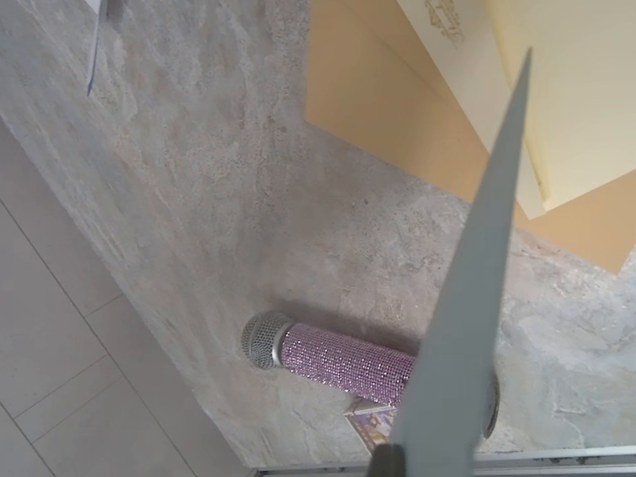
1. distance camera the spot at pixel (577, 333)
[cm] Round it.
Its depth is about 26 centimeters.
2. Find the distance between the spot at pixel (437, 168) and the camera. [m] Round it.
0.27 meters.
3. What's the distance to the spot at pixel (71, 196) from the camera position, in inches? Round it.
Maybe 27 inches.
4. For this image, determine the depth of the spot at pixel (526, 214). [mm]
Somewhere near 240 millimeters.
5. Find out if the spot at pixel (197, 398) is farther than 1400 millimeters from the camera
nope
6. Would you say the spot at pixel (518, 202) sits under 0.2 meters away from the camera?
nope
